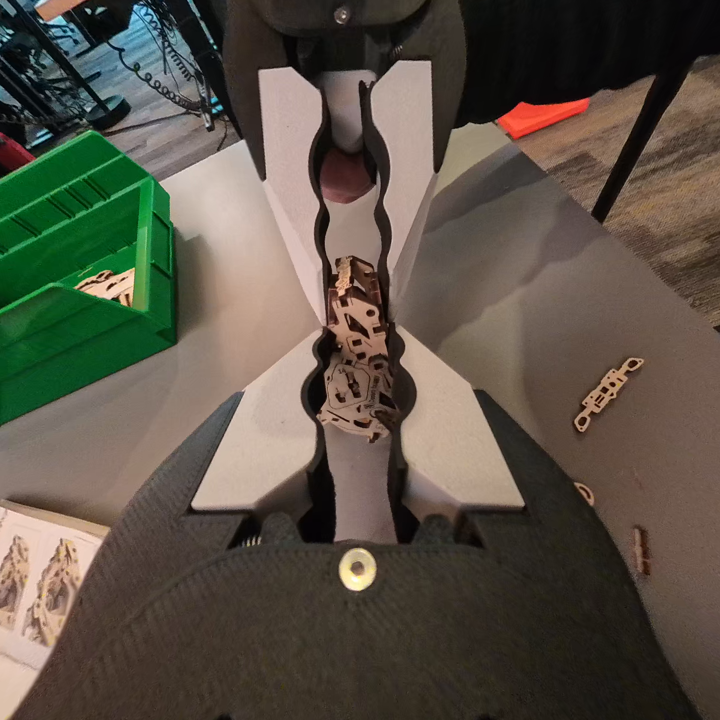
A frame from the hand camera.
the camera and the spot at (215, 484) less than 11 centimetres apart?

yes

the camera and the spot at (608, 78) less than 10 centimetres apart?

no

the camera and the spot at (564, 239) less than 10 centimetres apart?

no

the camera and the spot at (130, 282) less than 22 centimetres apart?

no

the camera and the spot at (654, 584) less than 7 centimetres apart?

no

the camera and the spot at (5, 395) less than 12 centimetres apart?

no

